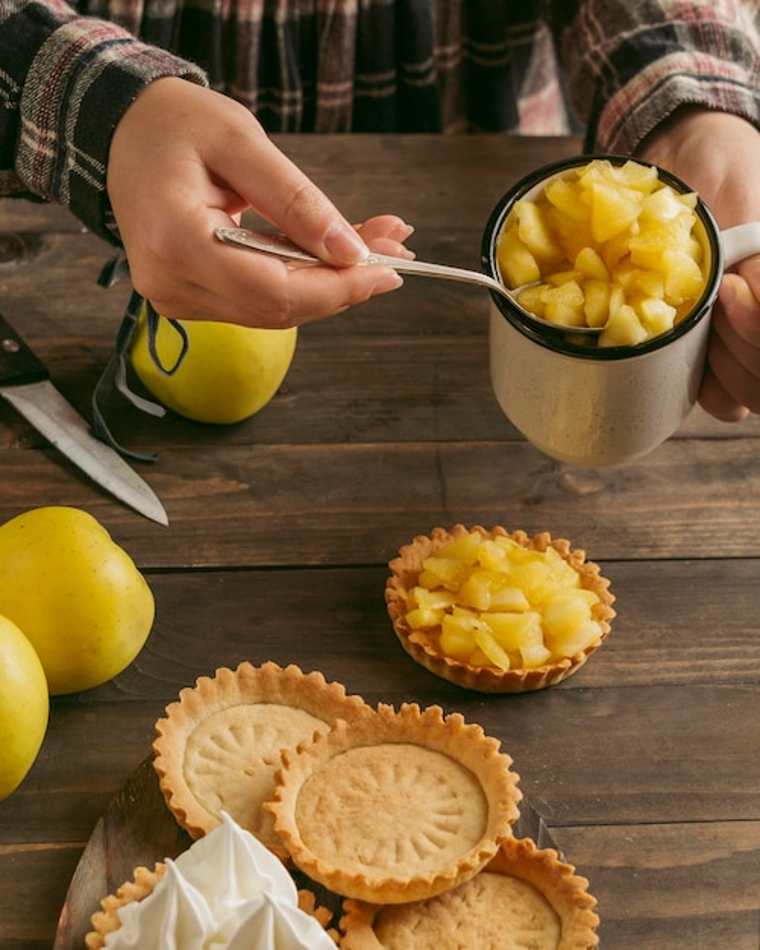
What would you say the width of the diced apple piece at column 516, row 260 is? I need it in centimeters.

1.2 centimetres

Width across the empty tart shell at column 396, row 805, please.
[A] 12.3 centimetres [B] 8.3 centimetres

B

The yellow apple at column 214, row 368, length end to end?
[A] 6.4 centimetres [B] 10.4 centimetres

A

Could you tell me how long the metal spoon at column 398, row 264 is in the real world?
[A] 106.7 centimetres [B] 26.9 centimetres [C] 53.6 centimetres [D] 13.5 centimetres

D

How far is the empty tart shell at column 396, row 805 from me, looking through this camera?
[A] 69.8 centimetres [B] 137.1 centimetres [C] 269.4 centimetres

A

Can u tell how long the glazed apple cube at column 492, row 592 is
[A] 4.8 centimetres [B] 9.5 centimetres [C] 2.5 centimetres [D] 1.3 centimetres

C

The glazed apple cube at column 492, row 592 width? I need it in centimeters.

1.4 centimetres

The diced apple piece at column 516, row 260 is how far from the camera?
[A] 18.2 centimetres [B] 71.7 centimetres [C] 45.4 centimetres [D] 28.8 centimetres

B

